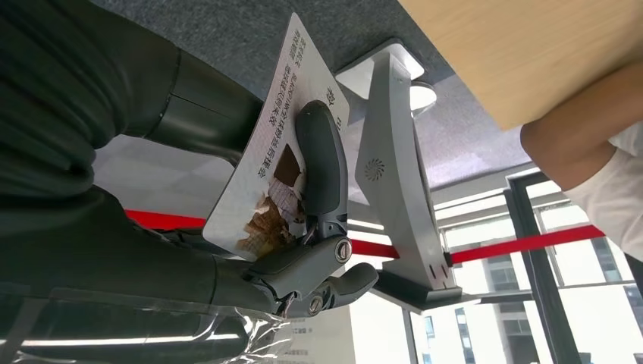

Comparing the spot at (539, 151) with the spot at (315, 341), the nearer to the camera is the spot at (539, 151).
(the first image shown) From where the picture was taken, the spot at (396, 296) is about 96 centimetres away.
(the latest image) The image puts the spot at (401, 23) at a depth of 120 centimetres.
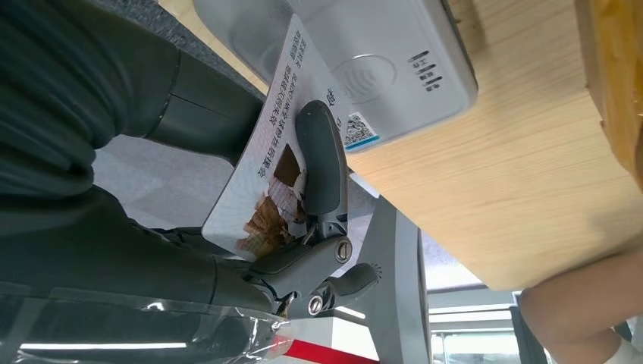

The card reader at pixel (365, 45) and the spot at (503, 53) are 9 centimetres apart.
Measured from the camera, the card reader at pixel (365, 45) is 15 centimetres away.
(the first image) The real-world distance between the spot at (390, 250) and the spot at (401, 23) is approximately 83 centimetres.
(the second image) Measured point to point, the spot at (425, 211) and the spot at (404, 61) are 20 centimetres apart.
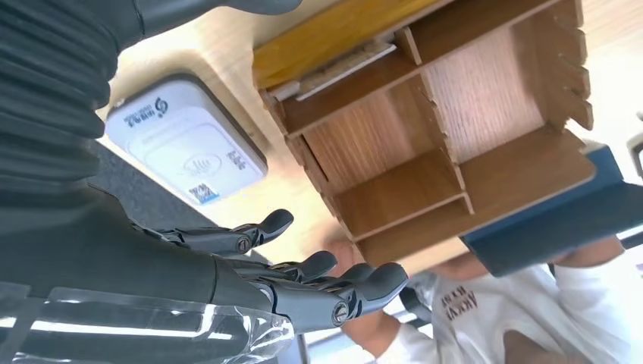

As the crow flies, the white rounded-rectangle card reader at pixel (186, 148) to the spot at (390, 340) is 62 centimetres.
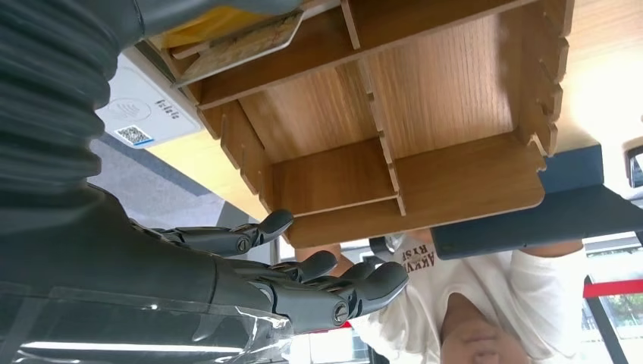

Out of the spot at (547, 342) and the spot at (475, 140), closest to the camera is the spot at (475, 140).
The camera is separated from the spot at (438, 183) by 26 centimetres.
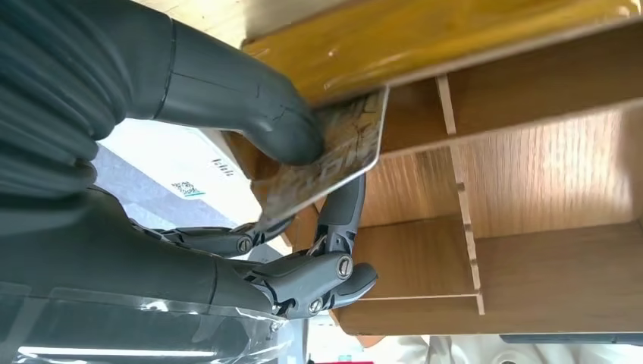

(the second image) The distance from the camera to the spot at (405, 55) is 15 centimetres.
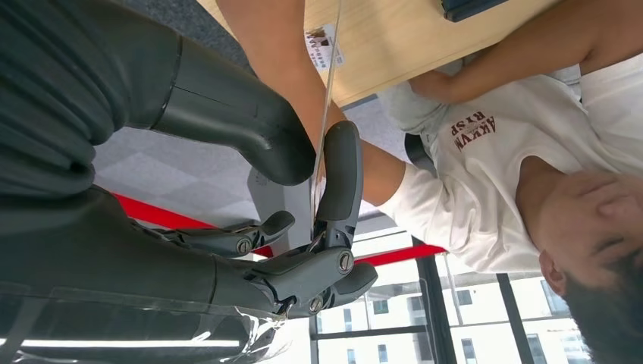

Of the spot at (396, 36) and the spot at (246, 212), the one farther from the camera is the spot at (246, 212).
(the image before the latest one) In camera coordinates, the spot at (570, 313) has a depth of 19 centimetres.
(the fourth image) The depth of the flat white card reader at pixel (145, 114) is 28 centimetres.
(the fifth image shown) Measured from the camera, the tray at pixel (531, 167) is 19 centimetres away.
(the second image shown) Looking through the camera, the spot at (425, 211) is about 32 centimetres away.
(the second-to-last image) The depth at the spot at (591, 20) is 11 centimetres.
